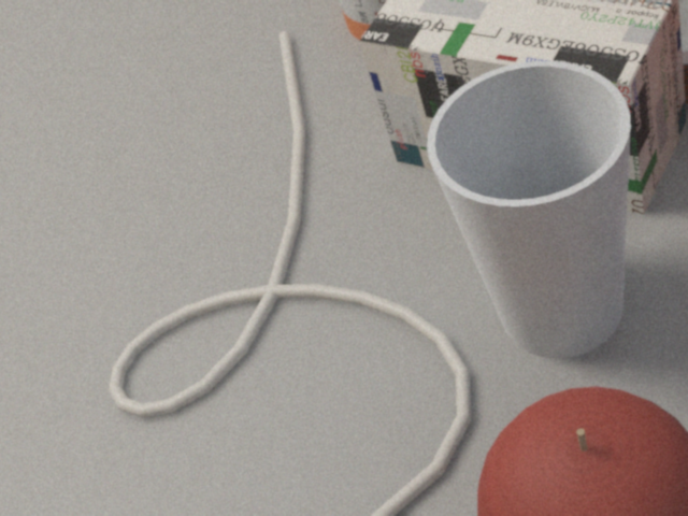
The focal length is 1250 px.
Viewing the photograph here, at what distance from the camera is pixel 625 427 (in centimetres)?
41.7

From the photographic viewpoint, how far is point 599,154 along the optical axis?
0.500 m

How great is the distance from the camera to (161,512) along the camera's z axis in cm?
53.3

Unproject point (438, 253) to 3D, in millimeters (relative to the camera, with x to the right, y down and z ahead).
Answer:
(44, -2, 587)

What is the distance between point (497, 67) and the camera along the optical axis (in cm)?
54.1

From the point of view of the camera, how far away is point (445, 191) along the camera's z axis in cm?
46.9

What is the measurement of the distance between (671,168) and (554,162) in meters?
0.092

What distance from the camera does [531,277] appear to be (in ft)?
1.581

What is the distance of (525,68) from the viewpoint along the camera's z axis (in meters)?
0.489

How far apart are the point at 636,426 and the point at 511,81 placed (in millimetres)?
151

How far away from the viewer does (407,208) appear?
2.002 ft

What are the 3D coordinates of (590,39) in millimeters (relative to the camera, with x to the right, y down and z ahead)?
(106, -94, 533)

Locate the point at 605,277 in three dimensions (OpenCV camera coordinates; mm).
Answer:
(104, 8, 495)

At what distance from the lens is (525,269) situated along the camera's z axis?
0.478 m
